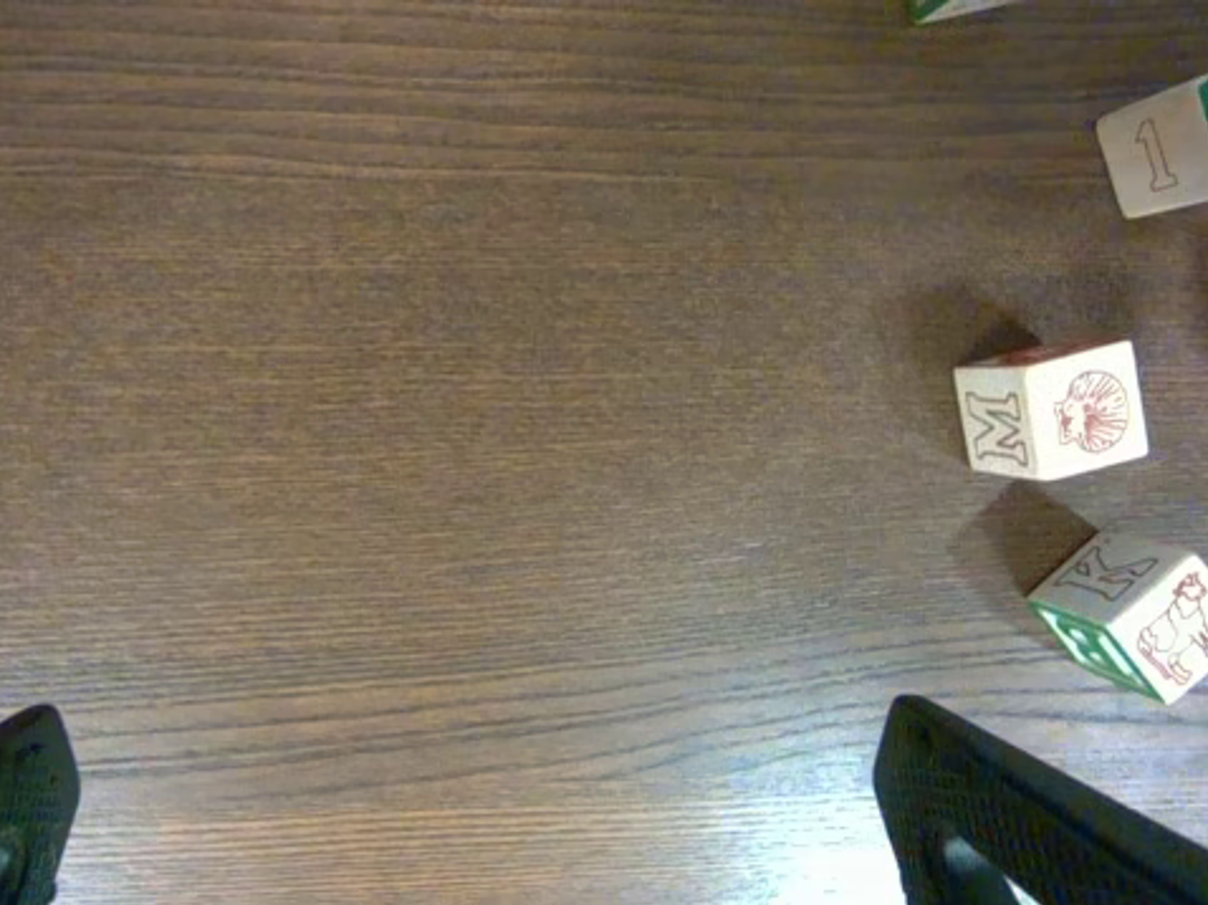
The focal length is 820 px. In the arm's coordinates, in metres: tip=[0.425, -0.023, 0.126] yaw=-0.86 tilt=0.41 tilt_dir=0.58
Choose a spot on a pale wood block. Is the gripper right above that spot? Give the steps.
Pale wood block: at (1133, 605)
Spot straight below the gripper: (451, 552)
Error right in the image ≈ 0.177 m
Error up in the image ≈ -0.009 m
Image right, in the arm's axes = (cos(yaw), sin(yaw)) = (cos(-0.86), sin(-0.86)) = (0.652, -0.758)
Image up, in the arm's axes = (-sin(yaw), cos(yaw)) = (0.758, 0.652)
Move = error right · image right + error up · image up = 0.177 · (0.652, -0.758) + (-0.009) · (0.758, 0.652) = (0.109, -0.140) m
New position = tip + move = (0.425, -0.023) + (0.109, -0.140) = (0.534, -0.163) m
Length of the move = √(0.109² + (-0.140)²) = 0.177 m
Lined up (within 0.02 m)? 0.177 ≥ 0.02, so no
